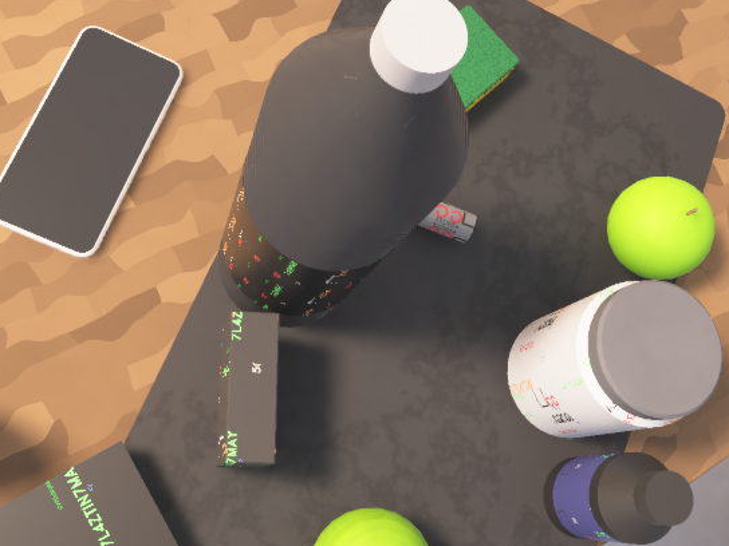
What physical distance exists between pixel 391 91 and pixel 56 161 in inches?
12.86

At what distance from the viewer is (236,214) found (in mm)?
465

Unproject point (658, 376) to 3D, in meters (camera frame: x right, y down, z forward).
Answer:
(0.162, 0.057, 0.491)

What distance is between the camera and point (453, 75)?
620 millimetres

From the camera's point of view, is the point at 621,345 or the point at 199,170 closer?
the point at 621,345

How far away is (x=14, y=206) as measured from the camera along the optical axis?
1.810ft

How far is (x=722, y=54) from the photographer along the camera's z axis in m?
0.718

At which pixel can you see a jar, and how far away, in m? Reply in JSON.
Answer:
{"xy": [617, 361], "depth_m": 0.487}

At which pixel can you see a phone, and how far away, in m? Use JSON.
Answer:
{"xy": [85, 143], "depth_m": 0.571}

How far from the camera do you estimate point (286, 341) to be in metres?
0.577

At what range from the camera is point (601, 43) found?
27.14 inches

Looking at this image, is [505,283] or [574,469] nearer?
[574,469]

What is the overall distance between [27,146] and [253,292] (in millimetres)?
178

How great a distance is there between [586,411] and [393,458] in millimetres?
130

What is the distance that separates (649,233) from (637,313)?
0.114 meters

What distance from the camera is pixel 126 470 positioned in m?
0.511

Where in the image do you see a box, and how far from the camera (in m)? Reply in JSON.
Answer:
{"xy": [248, 390], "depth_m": 0.493}

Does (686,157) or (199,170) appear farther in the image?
(686,157)

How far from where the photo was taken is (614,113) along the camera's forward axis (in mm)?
677

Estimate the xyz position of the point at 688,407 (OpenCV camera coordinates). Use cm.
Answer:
(17.8, 7.4, 49.0)
